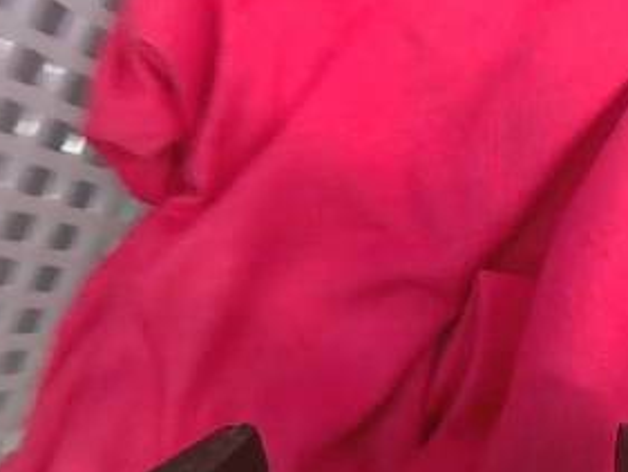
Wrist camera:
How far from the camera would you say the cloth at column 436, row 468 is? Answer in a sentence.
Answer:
Seen from the camera, the cloth at column 436, row 468 lies at a depth of 6.9 inches.
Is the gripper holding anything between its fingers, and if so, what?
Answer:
No, nothing is between them.
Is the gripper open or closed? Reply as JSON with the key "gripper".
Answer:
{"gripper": "open"}
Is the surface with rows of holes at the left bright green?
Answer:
No, it's grey.
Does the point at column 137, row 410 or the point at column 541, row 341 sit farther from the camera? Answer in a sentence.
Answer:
Between the point at column 541, row 341 and the point at column 137, row 410, the one that lies farther from the camera is the point at column 137, row 410.
